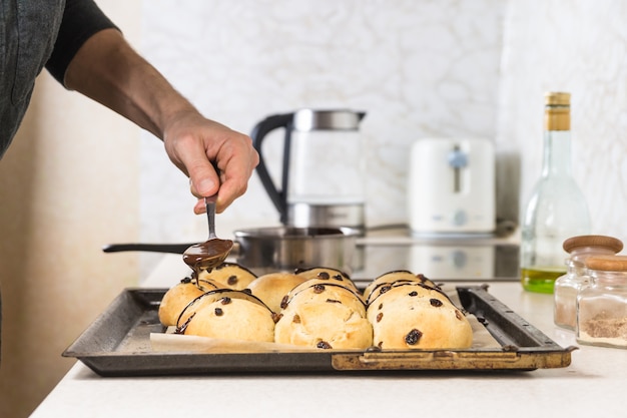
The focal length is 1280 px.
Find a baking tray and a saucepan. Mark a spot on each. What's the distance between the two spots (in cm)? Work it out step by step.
Baking tray: at (139, 357), depth: about 117.1 cm
Saucepan: at (278, 249), depth: about 159.3 cm
Difference in the image plane: about 14.4 cm
Depth difference = 159.3 - 117.1 = 42.2 cm
Total distance = sqrt(difference in the image plane^2 + depth difference^2) = sqrt(14.4^2 + 42.2^2) = 44.6 cm
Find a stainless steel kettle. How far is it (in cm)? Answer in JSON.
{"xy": [317, 167], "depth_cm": 247.3}
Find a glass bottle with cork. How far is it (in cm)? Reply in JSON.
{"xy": [552, 202], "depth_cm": 161.6}
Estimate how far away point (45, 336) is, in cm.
257.8
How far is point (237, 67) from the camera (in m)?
2.520
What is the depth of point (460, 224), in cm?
226.9
